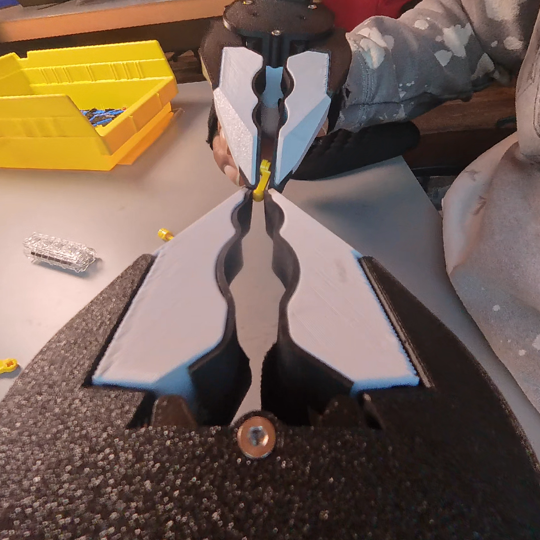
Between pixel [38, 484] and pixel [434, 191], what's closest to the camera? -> Pixel [38, 484].
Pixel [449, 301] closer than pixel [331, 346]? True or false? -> False.
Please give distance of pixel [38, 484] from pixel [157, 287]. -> 4.3 centimeters.
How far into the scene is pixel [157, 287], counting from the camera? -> 8.6 centimeters.
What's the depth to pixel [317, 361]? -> 7.1 centimeters.
